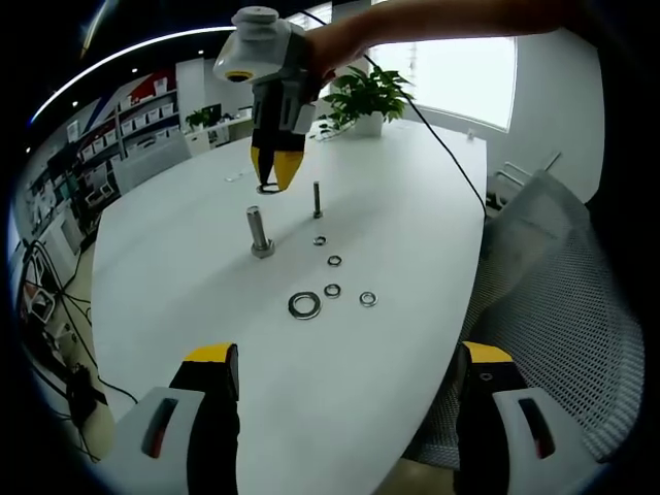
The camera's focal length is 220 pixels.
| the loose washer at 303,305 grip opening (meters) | 0.036 |
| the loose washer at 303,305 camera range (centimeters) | 22.6 |
